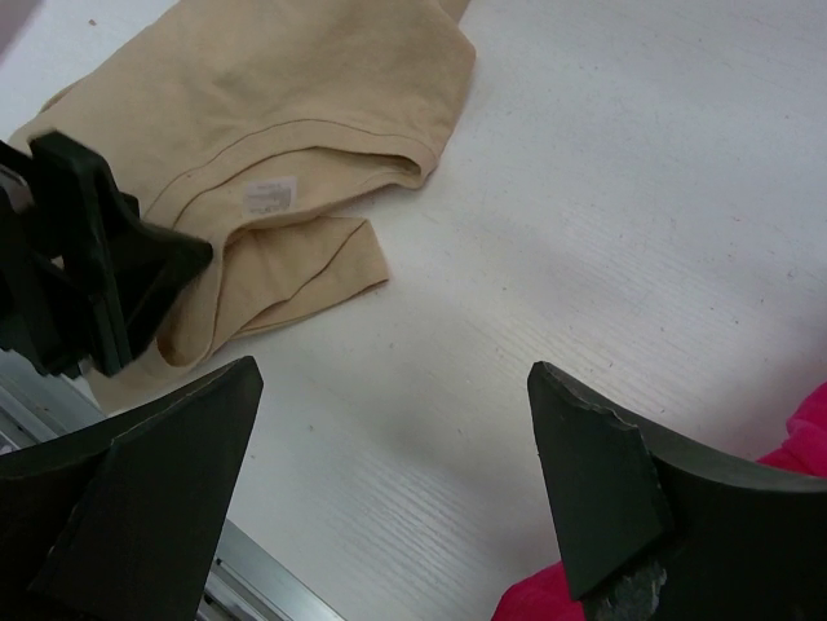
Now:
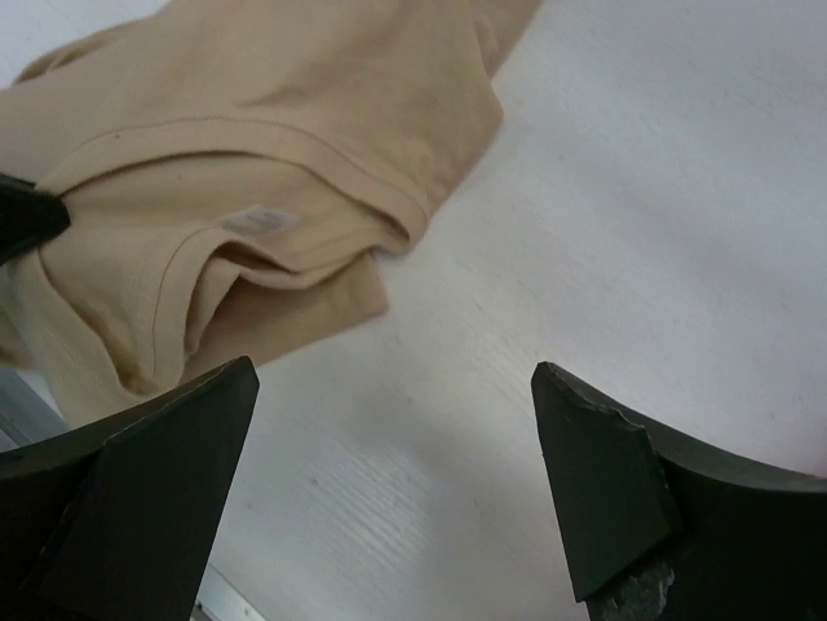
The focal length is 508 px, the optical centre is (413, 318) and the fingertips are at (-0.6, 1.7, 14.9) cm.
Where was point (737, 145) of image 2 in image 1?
[672, 78]
